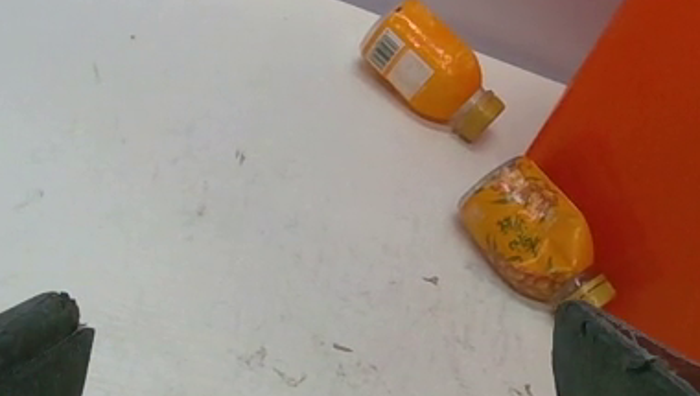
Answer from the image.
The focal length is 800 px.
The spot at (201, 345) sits 0.445 m from the camera.
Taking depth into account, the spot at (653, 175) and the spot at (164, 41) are 0.359 m apart.
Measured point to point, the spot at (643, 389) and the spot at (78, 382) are 0.097 m apart.
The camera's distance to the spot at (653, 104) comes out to 0.503 m.
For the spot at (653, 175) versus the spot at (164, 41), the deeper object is the spot at (164, 41).
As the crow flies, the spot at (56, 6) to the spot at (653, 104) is 0.420 m.
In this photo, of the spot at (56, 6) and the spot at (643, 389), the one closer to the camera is the spot at (643, 389).
